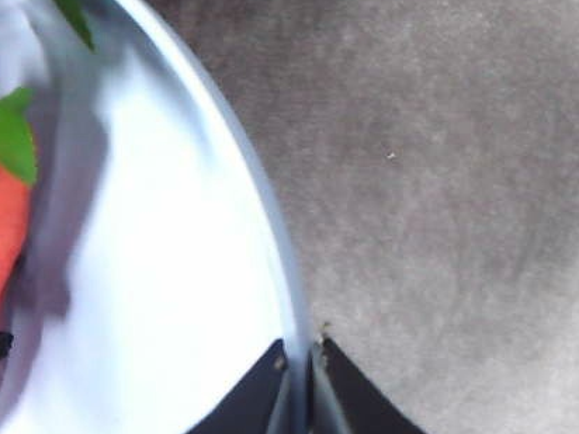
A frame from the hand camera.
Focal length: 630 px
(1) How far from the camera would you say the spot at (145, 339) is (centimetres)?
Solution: 17.4
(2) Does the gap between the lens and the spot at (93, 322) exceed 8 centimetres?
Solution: Yes.
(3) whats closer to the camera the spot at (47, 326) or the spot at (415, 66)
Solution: spot at (47, 326)
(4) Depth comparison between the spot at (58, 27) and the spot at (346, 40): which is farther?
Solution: spot at (346, 40)
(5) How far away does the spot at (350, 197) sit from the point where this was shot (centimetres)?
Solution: 24.7
